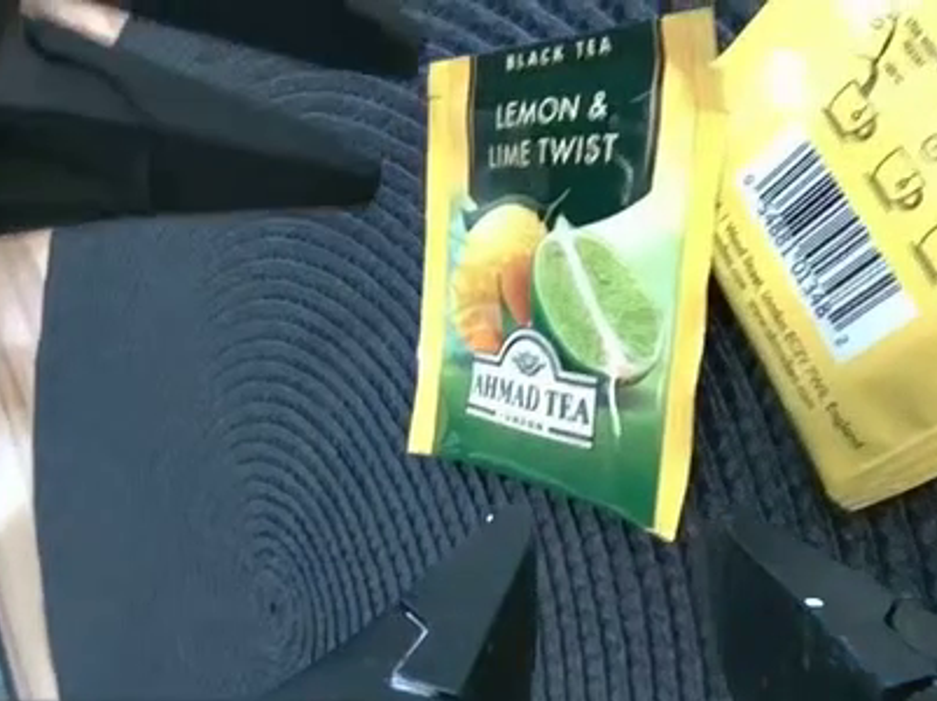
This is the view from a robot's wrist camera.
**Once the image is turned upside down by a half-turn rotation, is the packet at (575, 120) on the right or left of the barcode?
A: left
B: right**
B

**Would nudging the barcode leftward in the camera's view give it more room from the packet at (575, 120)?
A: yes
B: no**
B

